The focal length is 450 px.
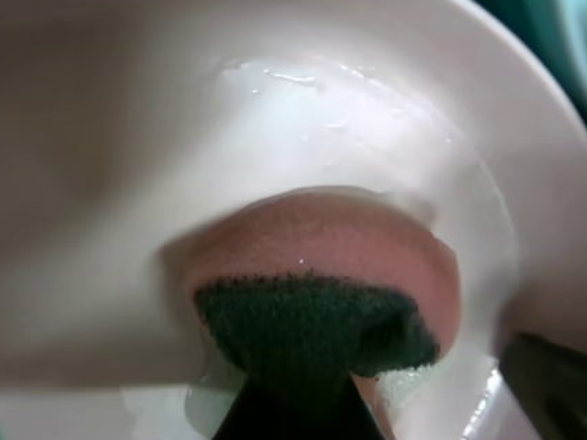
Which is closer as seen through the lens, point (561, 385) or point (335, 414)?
point (335, 414)

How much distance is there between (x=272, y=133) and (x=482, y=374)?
88 millimetres

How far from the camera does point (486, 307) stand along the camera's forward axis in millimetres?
111

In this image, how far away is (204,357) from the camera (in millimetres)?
93

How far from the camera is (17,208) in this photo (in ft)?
0.24

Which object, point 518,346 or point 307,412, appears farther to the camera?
point 518,346

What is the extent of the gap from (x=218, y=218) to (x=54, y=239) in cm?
2.8

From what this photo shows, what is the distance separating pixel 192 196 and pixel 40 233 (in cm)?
2.6

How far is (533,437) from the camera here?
0.12 m

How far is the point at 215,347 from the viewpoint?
94 millimetres

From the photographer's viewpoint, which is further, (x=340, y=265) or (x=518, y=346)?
(x=518, y=346)

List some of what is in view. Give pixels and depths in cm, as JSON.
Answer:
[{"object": "wet plate", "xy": [103, 174], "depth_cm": 7.6}]

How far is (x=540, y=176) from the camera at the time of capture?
8.9 centimetres

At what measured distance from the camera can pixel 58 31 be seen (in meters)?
0.07

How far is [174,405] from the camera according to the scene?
9.6 centimetres

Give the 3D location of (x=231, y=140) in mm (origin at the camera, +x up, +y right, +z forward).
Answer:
(14, -11, 79)

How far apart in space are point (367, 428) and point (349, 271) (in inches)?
1.20

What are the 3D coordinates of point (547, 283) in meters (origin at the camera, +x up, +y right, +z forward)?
(-0.015, 0.060, 0.105)
